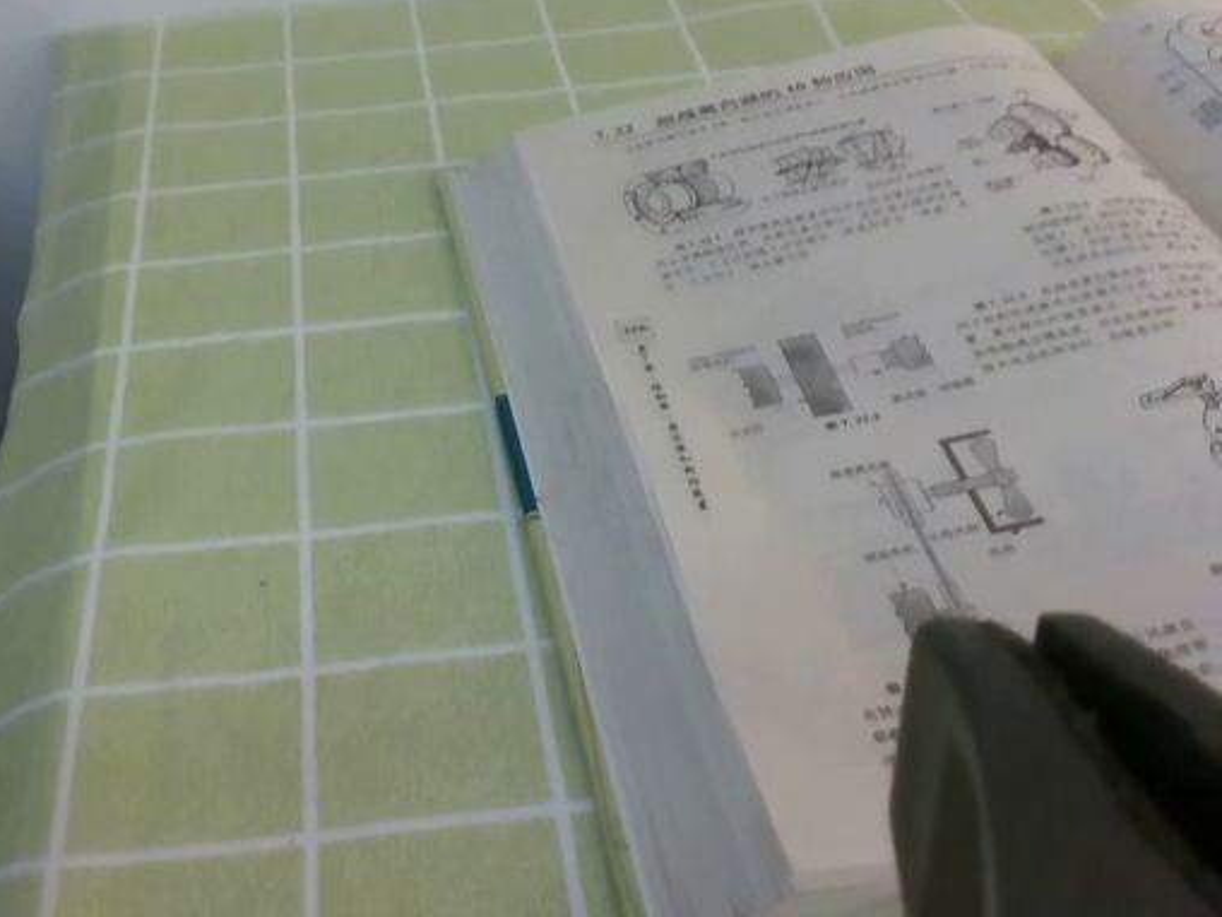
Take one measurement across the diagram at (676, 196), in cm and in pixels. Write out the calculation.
Physical size ≈ 3.1 cm
Endpoints: (629, 212), (728, 179)
Size in the image = √((728 − 629)² + (212 − 179)²) = 104 px
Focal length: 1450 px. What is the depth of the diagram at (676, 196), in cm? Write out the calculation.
Distance from the camera = focal length × physical size ÷ size in the image = 1450 × 3.1 ÷ 104 = 43.2 cm
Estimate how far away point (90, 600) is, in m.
0.341
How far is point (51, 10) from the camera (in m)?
0.581
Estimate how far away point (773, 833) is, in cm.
26.0
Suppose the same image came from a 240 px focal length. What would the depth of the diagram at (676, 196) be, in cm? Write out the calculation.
Distance from the camera = focal length × physical size ÷ size in the image = 240 × 3.1 ÷ 104 = 7.2 cm
